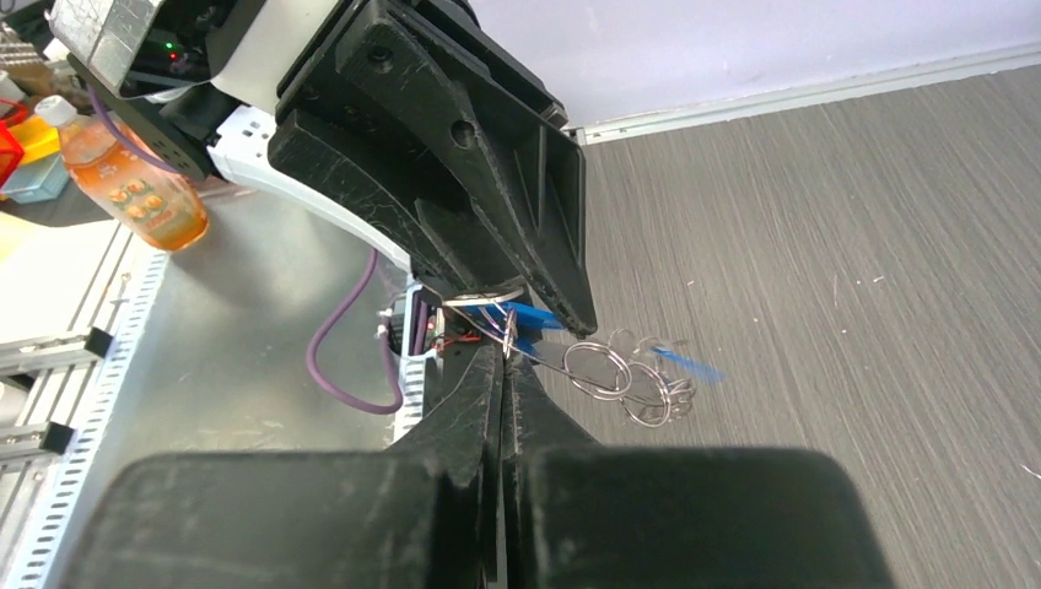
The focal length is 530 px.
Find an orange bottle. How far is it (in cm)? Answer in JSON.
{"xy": [146, 195], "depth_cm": 61.8}
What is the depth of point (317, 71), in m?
0.16
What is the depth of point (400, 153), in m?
0.19
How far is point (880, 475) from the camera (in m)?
0.40
